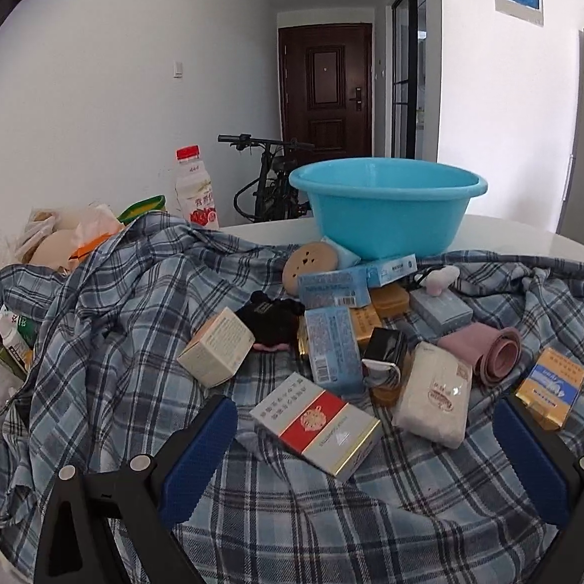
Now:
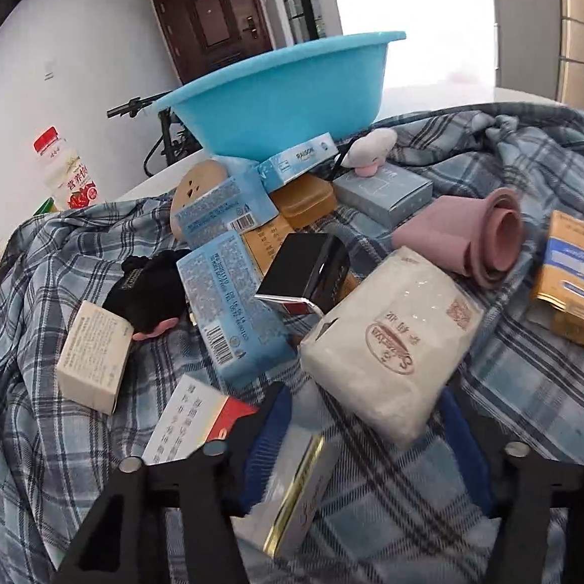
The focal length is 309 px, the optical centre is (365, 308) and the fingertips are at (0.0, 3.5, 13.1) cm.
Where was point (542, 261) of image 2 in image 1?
[526, 376]
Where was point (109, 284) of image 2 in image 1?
[230, 301]
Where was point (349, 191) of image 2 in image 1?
[418, 302]
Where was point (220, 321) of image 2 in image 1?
[327, 356]
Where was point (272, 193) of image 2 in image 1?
[371, 289]
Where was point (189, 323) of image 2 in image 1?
[296, 351]
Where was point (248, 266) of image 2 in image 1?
[351, 331]
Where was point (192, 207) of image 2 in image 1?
[314, 277]
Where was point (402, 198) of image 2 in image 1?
[451, 317]
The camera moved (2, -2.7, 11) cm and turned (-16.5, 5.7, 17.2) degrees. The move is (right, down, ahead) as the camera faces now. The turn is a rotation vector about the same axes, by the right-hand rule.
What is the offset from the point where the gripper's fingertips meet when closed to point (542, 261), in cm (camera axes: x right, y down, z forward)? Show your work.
Match in image 1: (526, 376)
Lens distortion: too large to triangulate
Estimated depth ≈ 15.8 cm
Right of the camera ≈ 10.4 cm
Down from the camera ≈ -2.7 cm
Offset = (right, down, depth) - fingertips = (10.4, -2.7, 15.8) - (0.0, 3.5, 13.1) = (10.4, -6.2, 2.7) cm
Between the fingers? no
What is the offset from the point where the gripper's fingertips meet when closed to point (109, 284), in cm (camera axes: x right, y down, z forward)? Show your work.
Match in image 1: (230, 301)
Lens distortion: too large to triangulate
Estimated depth ≈ 19.5 cm
Right of the camera ≈ -21.8 cm
Down from the camera ≈ -2.0 cm
Offset = (right, down, depth) - fingertips = (-21.8, -2.0, 19.5) - (0.0, 3.5, 13.1) = (-21.8, -5.5, 6.4) cm
Between the fingers? no
